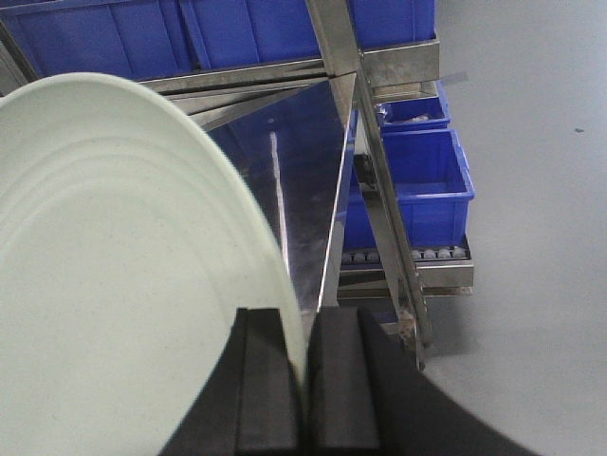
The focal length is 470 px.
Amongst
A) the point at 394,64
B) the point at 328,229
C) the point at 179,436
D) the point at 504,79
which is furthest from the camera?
the point at 504,79

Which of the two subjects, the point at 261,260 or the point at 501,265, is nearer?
the point at 261,260

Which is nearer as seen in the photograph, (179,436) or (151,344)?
(179,436)

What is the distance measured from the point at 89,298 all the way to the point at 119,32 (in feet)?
3.053

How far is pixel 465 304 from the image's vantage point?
131.7cm

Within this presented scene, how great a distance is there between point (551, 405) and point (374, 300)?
0.452 m

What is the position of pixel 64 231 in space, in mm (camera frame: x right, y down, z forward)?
(-87, 7, 172)

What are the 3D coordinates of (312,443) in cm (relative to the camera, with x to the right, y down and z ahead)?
(0.2, 3.8, 7.8)

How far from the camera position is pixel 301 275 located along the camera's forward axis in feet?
1.406

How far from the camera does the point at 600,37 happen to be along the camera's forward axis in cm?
222.2

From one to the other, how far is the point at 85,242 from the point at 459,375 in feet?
3.821

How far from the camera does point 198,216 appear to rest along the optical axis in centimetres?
14.3

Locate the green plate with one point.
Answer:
(115, 286)

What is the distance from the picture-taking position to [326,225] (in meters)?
0.482

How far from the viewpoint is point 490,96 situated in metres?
2.135

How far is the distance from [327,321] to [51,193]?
124 mm

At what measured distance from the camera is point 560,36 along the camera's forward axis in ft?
7.755

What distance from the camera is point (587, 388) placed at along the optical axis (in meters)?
1.048
